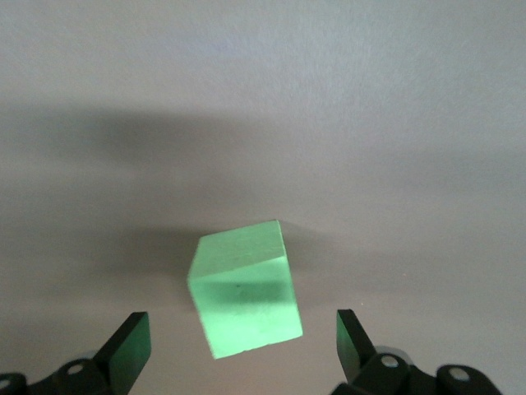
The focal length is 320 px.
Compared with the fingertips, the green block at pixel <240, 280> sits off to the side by 0.4 centimetres to the left.
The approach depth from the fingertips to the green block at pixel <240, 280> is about 2.9 centimetres.
